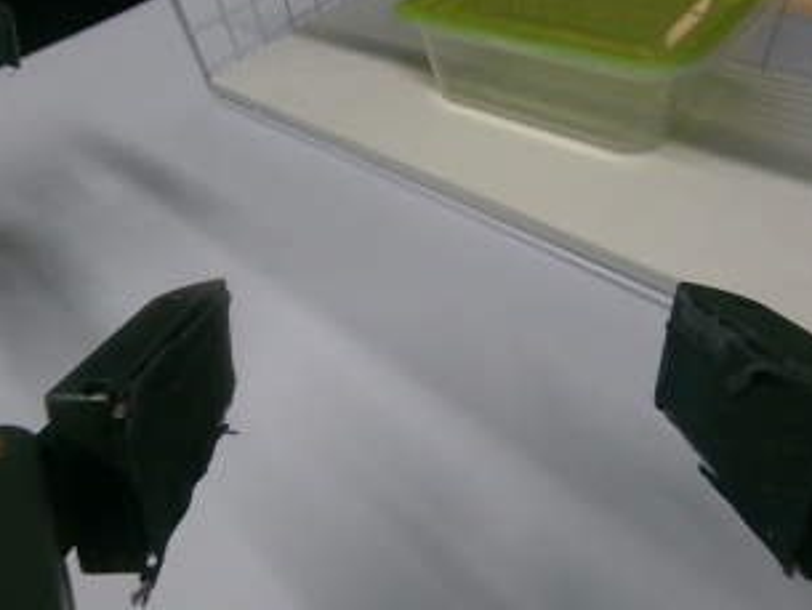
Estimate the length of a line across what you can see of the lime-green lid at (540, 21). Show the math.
True size: about 14.7 cm
Opposite edges: (406, 21), (744, 21)
Size in pixels = 744 - 406 = 338 px
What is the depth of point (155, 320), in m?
0.08
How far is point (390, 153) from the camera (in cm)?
29.4
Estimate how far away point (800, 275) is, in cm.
20.2
